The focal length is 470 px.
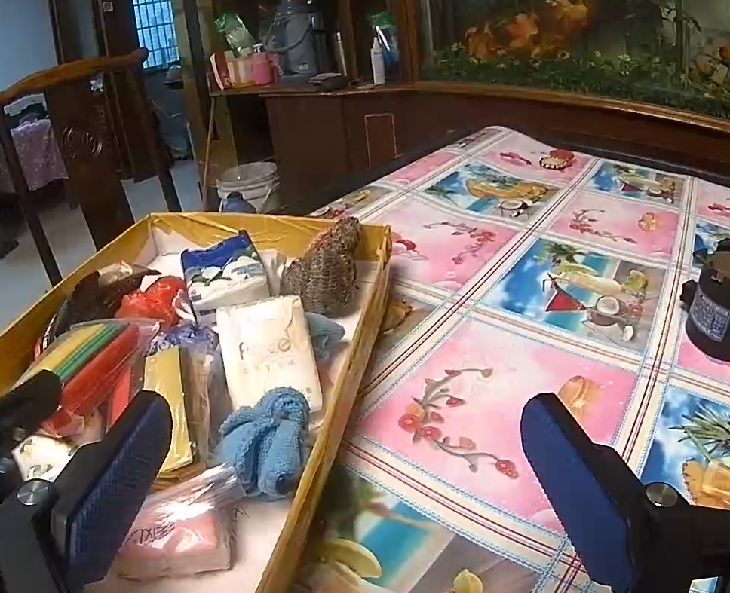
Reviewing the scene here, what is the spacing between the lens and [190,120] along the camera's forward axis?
225.6cm

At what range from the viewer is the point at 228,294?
0.950 ft

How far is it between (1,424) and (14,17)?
544.5cm

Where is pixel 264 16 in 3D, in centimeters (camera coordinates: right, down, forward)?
(-49.8, -140.2, 197.6)

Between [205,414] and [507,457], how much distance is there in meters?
0.150

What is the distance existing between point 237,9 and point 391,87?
1060 millimetres

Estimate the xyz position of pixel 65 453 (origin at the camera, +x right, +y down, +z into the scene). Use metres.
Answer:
(-0.140, 0.077, 0.177)

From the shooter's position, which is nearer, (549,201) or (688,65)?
(549,201)

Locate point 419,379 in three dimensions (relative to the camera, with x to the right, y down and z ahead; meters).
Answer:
(0.033, 0.051, 0.278)

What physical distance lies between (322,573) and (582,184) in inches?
20.67

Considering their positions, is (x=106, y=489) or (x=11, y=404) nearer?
(x=106, y=489)

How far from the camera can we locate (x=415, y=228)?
1.476ft

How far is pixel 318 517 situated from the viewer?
201mm

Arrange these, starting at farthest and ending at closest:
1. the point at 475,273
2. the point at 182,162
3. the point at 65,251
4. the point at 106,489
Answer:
the point at 182,162 > the point at 65,251 > the point at 475,273 > the point at 106,489

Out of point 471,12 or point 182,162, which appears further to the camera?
point 182,162

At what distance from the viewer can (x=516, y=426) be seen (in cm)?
23.8

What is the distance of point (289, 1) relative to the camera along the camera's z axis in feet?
5.064

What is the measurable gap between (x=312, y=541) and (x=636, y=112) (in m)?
1.297

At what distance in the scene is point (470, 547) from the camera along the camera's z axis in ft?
0.592

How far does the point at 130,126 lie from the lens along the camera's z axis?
3.143 m

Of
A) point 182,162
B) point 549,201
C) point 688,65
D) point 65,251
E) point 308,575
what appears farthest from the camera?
point 182,162

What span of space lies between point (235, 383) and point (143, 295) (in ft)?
0.383

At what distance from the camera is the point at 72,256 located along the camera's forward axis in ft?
7.833
